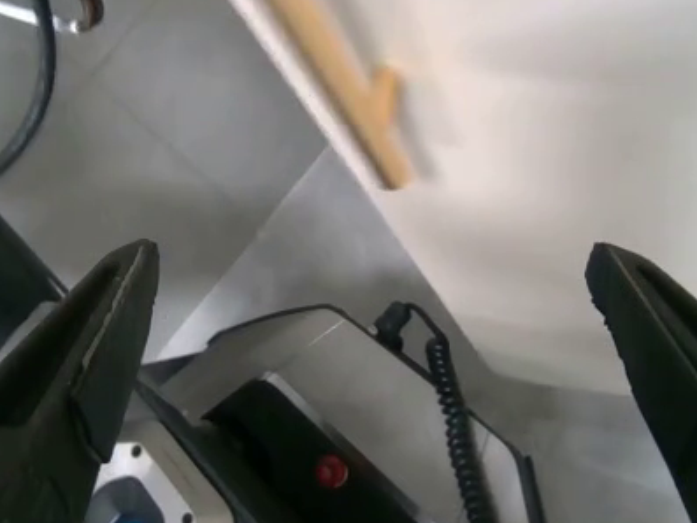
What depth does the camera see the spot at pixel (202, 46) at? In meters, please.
0.785 m
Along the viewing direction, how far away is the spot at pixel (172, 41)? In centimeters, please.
75.6 cm
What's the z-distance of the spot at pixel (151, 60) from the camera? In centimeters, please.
75.1 cm
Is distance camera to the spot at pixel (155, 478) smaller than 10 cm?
No
